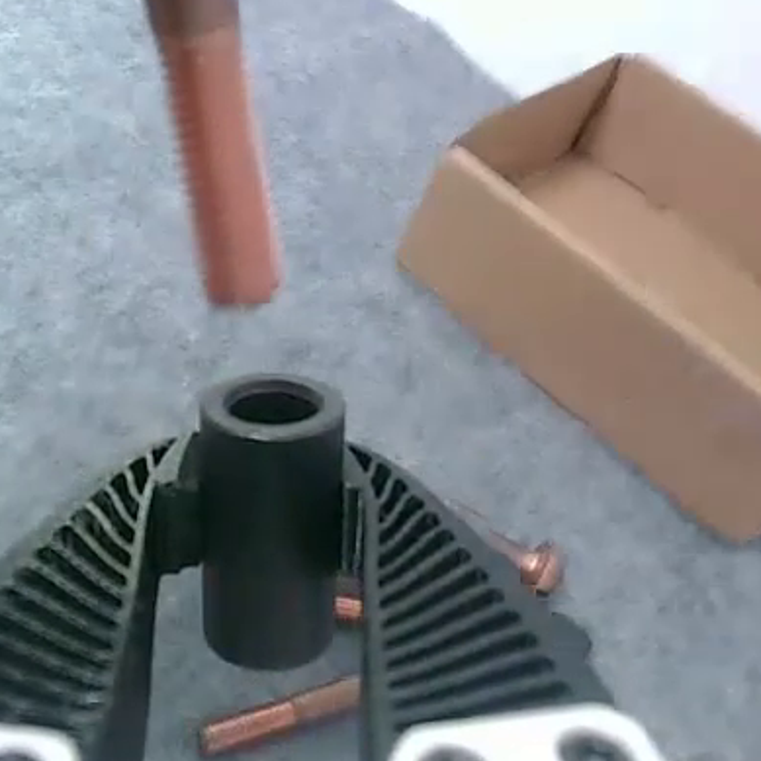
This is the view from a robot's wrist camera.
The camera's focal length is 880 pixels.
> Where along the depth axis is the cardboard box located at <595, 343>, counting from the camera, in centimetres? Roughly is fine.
roughly 35 centimetres
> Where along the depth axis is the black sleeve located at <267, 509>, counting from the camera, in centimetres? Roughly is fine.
roughly 12 centimetres
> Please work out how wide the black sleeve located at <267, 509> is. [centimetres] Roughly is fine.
roughly 2 centimetres
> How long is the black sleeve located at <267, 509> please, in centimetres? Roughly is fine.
roughly 4 centimetres
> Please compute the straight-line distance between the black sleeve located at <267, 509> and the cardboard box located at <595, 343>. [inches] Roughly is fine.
roughly 10 inches
